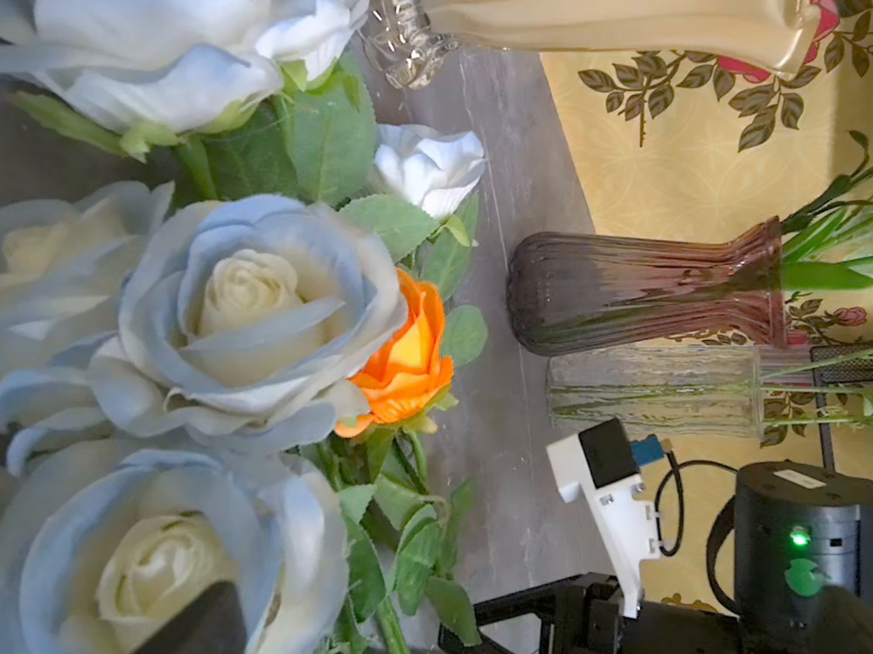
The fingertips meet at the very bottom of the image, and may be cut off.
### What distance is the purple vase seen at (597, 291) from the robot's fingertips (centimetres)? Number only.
39.1

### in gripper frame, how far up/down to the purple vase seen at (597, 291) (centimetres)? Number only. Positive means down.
13.2

